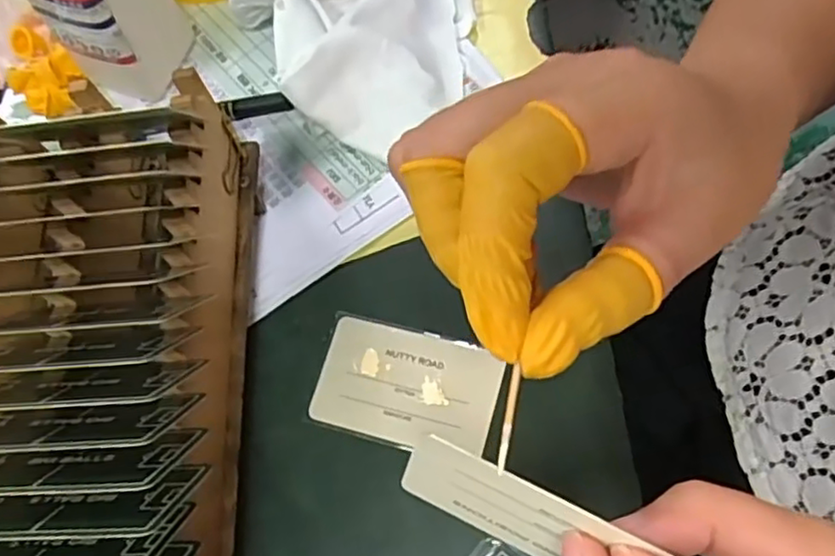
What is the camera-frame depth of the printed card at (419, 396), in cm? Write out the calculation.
Edges: (322, 365), (495, 412)
True size across the view ≈ 8.5 cm
Size in pixels = sqrt((495 - 322)^2 + (412 - 365)^2) = 179 px
Focal length ≈ 660 px
Depth = focal length * true size / size in pixels = 660 * 8.5 / 179 = 31.3 cm
